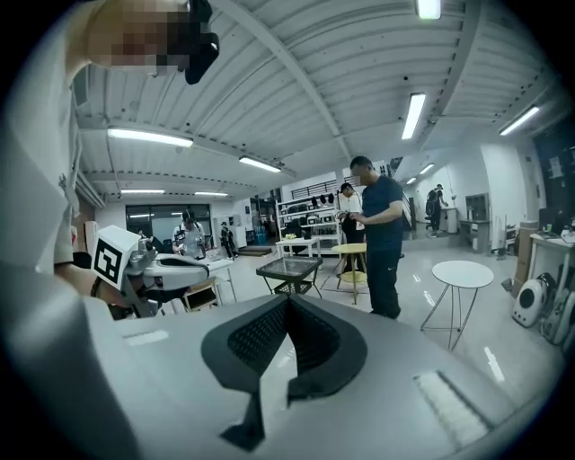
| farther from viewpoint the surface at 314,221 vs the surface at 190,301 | surface at 314,221 |
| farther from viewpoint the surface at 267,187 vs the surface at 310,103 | surface at 267,187 |
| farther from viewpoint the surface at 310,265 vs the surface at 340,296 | surface at 340,296 |
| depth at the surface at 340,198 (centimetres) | 384 |
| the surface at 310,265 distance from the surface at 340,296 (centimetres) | 82 |
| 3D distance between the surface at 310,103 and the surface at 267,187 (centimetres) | 363 |
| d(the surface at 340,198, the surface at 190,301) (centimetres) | 409 |
